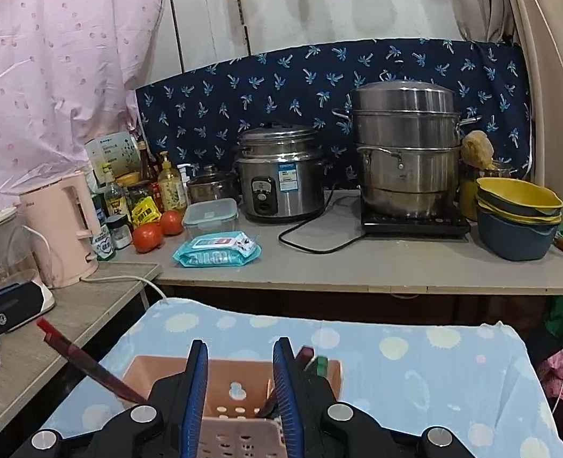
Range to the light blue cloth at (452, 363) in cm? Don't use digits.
Forty-two centimetres.
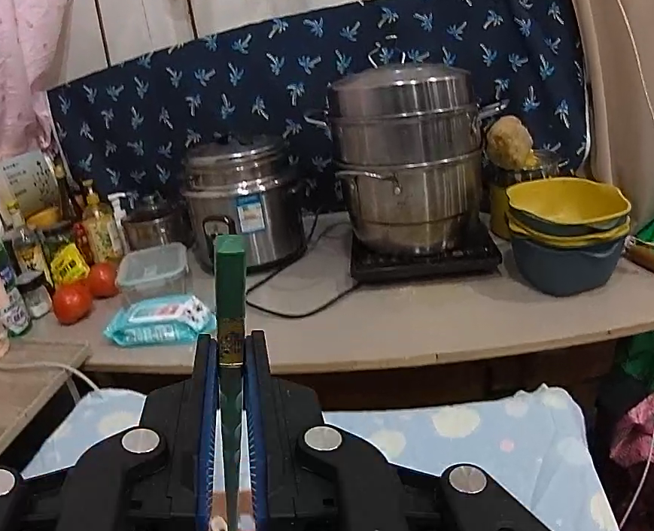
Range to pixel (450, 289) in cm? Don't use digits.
Eighty-one centimetres.
